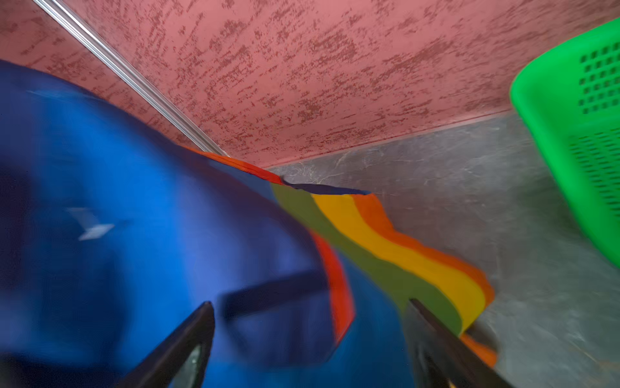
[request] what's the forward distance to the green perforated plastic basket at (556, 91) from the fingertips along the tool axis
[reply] 19.5 centimetres more.
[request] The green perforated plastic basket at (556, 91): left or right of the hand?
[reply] My answer: right.
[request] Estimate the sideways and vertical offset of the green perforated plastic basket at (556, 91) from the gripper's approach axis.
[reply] It's 28.0 centimetres to the right and 7.0 centimetres up.
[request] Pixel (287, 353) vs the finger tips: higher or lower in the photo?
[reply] Pixel (287, 353) is lower in the photo.
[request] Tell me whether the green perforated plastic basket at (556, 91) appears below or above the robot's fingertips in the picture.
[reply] In the picture, the green perforated plastic basket at (556, 91) is above the robot's fingertips.
